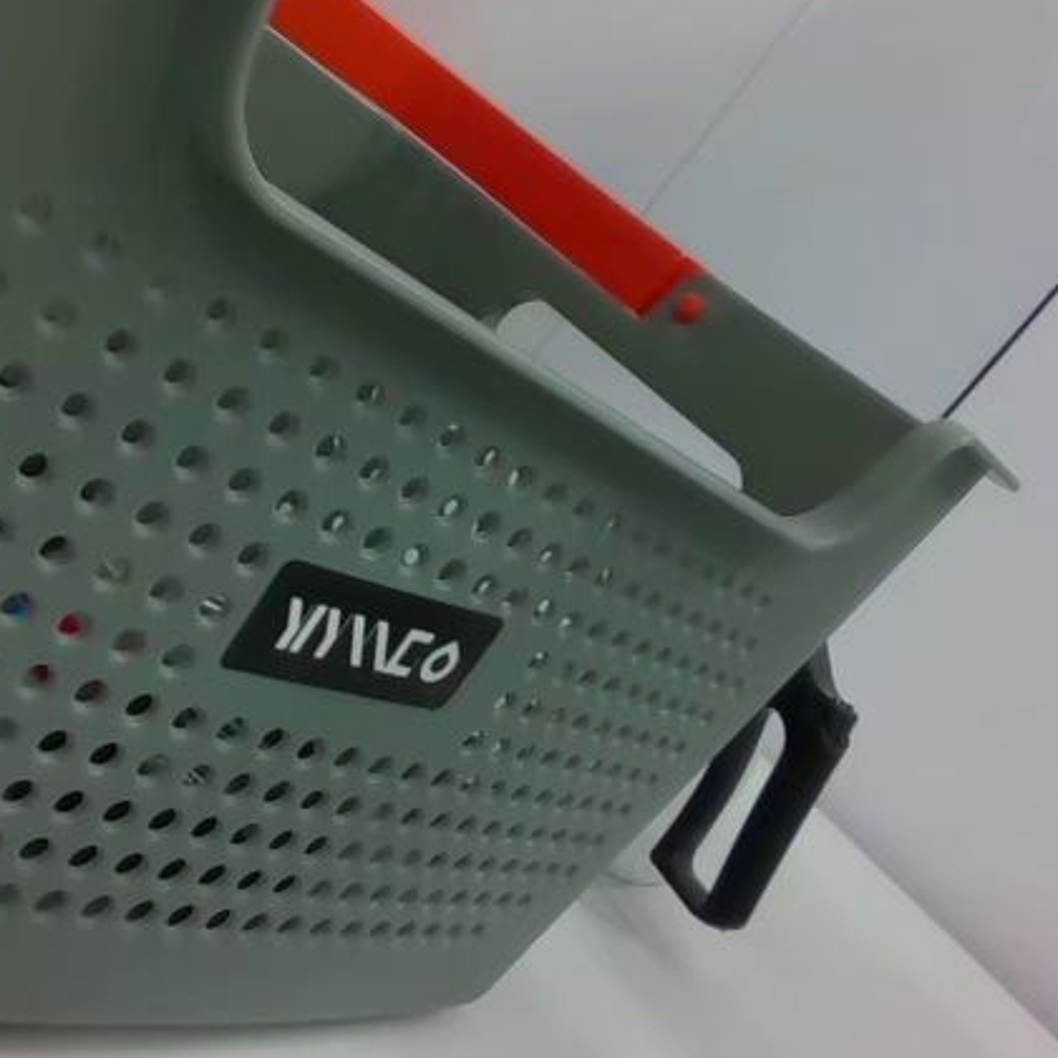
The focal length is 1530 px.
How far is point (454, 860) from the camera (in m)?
0.325
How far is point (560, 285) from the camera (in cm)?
47.7
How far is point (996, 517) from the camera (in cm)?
90.7
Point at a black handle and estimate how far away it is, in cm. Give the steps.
Position in the image: (809, 706)
Opposite edges: (687, 905), (832, 687)
Size in pixels = sqrt((832 - 687)**2 + (905 - 687)**2) = 262 px
Actual size ~ 9.2 cm
Depth = focal length * actual size / size in pixels = 1530 * 9.2 / 262 = 53.7 cm
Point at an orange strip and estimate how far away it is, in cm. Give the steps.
Position in the image: (328, 23)
Opposite edges: (457, 167), (501, 112)
Size in pixels = sqrt((501 - 457)**2 + (167 - 112)**2) = 70 px
Actual size ~ 2.2 cm
Depth = focal length * actual size / size in pixels = 1530 * 2.2 / 70 = 48.1 cm
